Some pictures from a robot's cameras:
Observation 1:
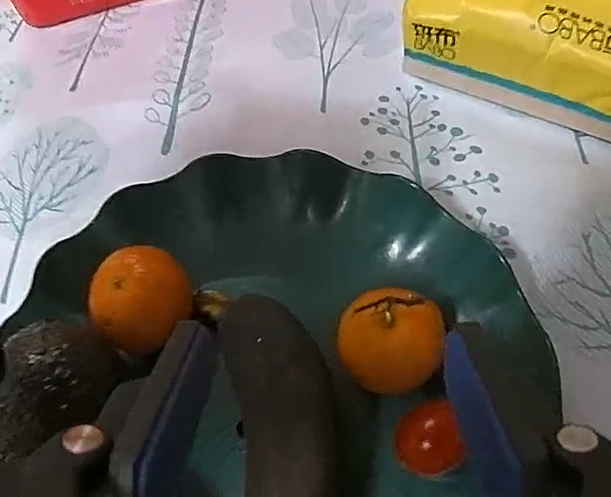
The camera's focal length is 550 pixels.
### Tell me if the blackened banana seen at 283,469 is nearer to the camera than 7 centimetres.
Nope

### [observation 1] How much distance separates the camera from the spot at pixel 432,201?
21.6 centimetres

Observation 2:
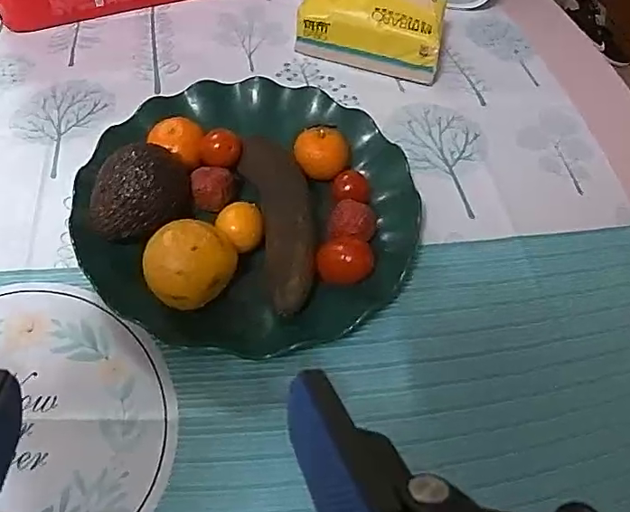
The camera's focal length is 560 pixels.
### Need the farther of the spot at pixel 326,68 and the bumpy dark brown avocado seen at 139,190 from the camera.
The spot at pixel 326,68

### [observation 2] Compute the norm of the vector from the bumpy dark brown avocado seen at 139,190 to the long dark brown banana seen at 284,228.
9.3 centimetres

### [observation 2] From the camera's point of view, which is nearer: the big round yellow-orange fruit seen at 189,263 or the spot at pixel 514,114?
The big round yellow-orange fruit seen at 189,263

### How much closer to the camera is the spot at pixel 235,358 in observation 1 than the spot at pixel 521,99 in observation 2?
30.2 centimetres

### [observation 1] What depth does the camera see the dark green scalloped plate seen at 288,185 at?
23.9 centimetres

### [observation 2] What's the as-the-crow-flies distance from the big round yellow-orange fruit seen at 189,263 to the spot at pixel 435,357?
16.4 centimetres

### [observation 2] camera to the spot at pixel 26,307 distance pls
32.9 centimetres

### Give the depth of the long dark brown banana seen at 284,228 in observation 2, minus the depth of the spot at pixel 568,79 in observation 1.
11.8 centimetres

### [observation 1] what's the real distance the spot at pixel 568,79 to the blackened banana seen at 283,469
20.6 centimetres

